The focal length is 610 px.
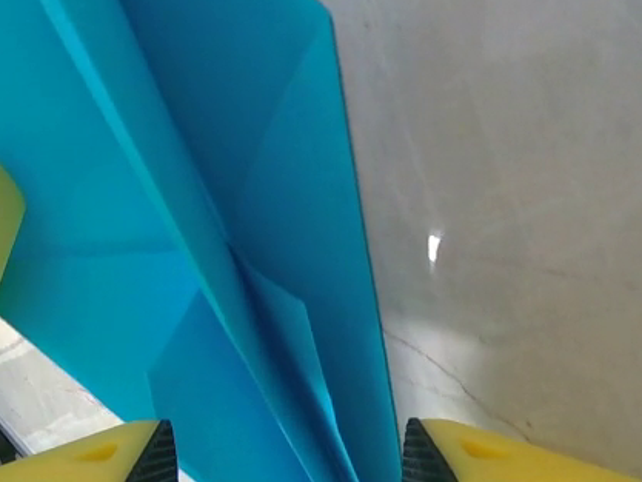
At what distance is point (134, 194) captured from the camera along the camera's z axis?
11.4 centimetres

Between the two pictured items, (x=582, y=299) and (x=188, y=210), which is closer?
(x=582, y=299)

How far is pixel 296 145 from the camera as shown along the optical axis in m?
0.101

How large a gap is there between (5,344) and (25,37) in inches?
9.44

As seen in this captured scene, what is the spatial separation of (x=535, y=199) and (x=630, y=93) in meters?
0.017

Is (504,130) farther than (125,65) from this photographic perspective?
No

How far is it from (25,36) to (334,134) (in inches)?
2.33

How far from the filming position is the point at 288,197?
0.105 metres

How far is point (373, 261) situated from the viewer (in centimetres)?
10.2

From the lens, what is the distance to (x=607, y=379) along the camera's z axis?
0.081 m

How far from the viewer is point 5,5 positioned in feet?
0.336

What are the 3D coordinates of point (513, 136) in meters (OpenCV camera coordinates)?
(0.024, -0.013, 0.078)

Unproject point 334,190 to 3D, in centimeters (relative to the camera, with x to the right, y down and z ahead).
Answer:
(0.2, -0.8, 10.0)

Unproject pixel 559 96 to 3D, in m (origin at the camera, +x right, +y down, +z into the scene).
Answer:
(0.028, -0.017, 0.072)

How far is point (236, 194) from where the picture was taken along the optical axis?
0.365 ft

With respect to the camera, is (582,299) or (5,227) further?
(5,227)

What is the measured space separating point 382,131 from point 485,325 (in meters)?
0.033

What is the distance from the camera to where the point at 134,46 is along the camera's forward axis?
0.106 m

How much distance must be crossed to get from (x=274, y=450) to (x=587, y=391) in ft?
0.219

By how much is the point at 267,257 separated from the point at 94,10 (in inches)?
2.07

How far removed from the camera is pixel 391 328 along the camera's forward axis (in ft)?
0.344
